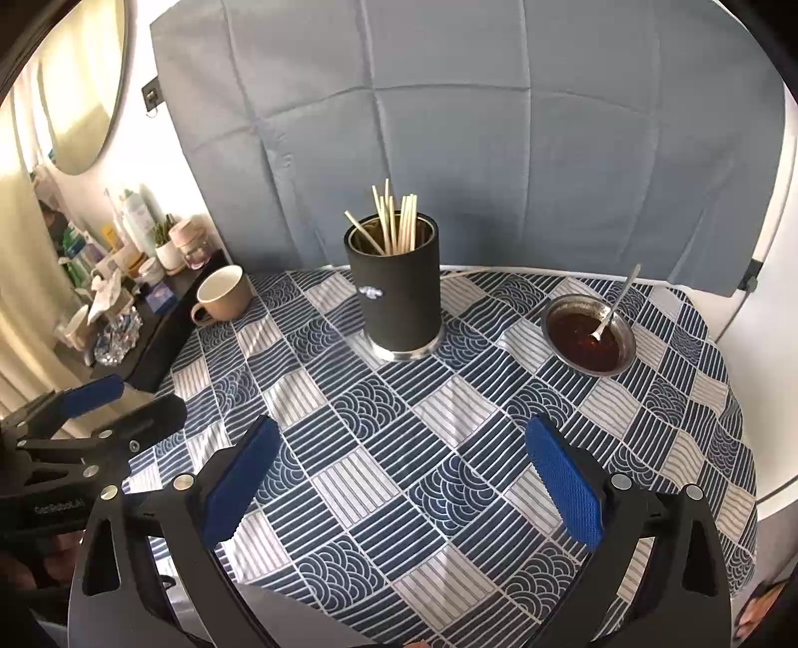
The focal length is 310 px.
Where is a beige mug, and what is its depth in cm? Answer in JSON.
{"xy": [231, 293], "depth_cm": 46.8}
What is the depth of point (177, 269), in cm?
53.7
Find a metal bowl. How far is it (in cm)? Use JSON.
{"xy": [566, 304], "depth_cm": 40.3}
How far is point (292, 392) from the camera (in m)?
0.40
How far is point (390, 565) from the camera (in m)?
0.24
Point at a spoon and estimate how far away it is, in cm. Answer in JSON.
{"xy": [608, 318], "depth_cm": 37.0}
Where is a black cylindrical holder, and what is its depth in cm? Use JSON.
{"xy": [400, 286], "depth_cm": 32.9}
